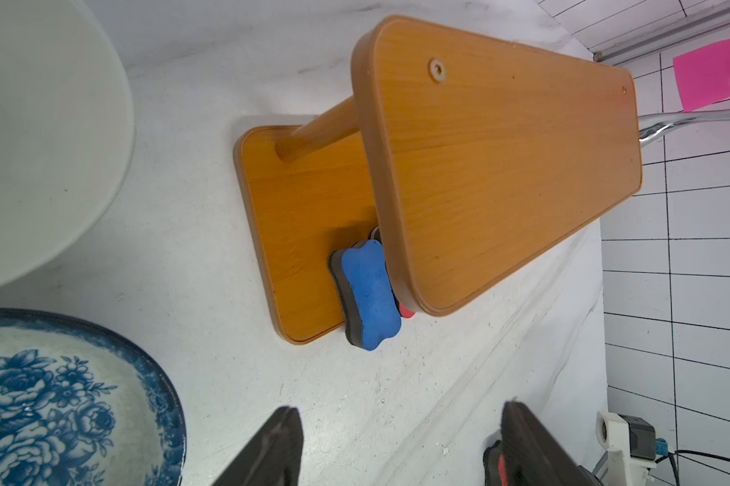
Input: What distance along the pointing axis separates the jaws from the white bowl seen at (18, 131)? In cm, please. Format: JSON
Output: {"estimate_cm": 8.4}
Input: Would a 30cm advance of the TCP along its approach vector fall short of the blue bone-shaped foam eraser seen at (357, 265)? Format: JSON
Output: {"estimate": false}
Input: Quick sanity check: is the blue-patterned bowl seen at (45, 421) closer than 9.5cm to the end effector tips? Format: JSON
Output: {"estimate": false}
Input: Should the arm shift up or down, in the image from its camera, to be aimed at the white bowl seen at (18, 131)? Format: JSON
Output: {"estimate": "up"}
